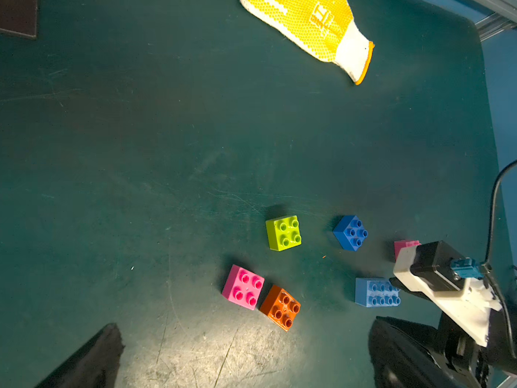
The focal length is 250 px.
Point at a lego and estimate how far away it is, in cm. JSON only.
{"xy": [243, 285], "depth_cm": 24.3}
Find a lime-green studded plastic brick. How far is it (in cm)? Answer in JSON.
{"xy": [282, 227], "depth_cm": 27.0}
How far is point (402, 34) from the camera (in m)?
0.42
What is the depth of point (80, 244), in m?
0.20
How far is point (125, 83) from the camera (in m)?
0.23
